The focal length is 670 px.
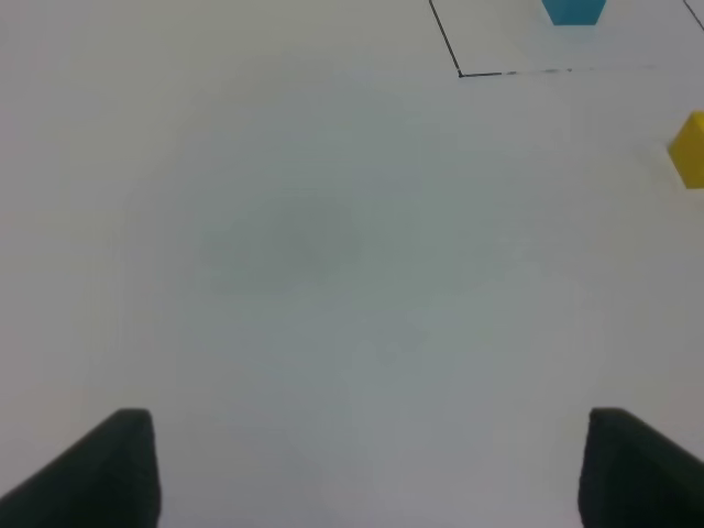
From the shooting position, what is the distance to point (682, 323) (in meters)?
0.412

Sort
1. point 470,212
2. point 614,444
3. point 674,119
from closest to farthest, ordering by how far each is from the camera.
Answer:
point 614,444 → point 470,212 → point 674,119

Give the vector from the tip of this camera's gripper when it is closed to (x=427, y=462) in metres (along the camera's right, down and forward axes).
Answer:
(0.033, 0.072, 0.228)

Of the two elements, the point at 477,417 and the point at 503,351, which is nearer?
the point at 477,417

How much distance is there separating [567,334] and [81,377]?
0.277m

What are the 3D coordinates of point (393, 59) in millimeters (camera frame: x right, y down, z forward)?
(28, -165, 530)

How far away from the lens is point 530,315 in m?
0.407

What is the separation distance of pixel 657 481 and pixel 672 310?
35.1 centimetres

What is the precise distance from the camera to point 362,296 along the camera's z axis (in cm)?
40.5

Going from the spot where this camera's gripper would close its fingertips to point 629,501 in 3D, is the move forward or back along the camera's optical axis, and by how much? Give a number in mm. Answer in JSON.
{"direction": "back", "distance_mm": 24}

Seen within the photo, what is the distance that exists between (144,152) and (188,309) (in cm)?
13.0

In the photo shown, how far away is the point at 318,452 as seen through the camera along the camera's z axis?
350 millimetres

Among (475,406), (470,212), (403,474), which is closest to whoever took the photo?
(403,474)

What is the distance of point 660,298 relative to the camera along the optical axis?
42.1 cm

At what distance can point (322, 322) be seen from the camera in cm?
39.3

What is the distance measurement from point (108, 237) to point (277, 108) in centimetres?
15.6

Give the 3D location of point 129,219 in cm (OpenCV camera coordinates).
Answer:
(-14.4, -3.1, 42.4)

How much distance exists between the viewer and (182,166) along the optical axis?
0.452 metres

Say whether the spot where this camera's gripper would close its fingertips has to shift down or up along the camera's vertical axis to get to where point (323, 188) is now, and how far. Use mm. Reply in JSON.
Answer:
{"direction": "up", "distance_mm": 84}

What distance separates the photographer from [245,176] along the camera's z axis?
451 mm

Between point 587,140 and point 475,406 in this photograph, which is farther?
point 587,140

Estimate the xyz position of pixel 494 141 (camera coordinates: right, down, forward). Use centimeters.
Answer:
(10.0, -9.3, 48.8)

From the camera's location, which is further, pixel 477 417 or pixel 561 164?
pixel 561 164

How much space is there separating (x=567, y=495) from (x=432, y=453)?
0.234ft

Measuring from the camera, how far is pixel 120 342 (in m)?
0.376

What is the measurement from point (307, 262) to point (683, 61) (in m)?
0.370

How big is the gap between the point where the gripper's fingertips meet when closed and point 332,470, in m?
0.234
